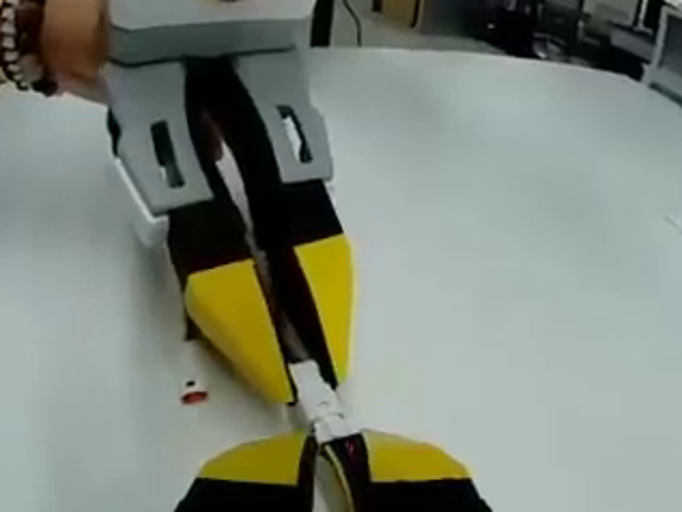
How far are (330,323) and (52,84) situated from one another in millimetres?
180

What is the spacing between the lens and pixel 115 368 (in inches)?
6.40

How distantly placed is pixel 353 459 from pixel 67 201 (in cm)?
23.7

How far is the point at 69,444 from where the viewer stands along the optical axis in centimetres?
13.3

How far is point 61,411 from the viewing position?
0.467 feet

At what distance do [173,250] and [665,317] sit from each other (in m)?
0.266

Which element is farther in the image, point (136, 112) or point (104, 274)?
point (104, 274)

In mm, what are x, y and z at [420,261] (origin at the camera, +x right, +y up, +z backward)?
(42, -3, -238)

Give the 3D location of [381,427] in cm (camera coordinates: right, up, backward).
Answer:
(1.5, -6.3, -15.9)

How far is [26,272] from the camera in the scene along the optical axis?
0.194m

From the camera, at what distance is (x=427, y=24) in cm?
424.8

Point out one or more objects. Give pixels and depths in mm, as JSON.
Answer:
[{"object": "white connector", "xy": [319, 401], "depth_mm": 137}, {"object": "white table", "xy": [588, 360], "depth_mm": 193}]

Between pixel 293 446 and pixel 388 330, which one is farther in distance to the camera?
pixel 388 330

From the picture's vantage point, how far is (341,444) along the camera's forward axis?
124mm

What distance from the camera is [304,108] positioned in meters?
0.169

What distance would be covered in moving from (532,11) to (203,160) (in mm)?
5200

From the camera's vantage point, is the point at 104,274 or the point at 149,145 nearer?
the point at 149,145

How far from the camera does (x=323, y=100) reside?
0.411m
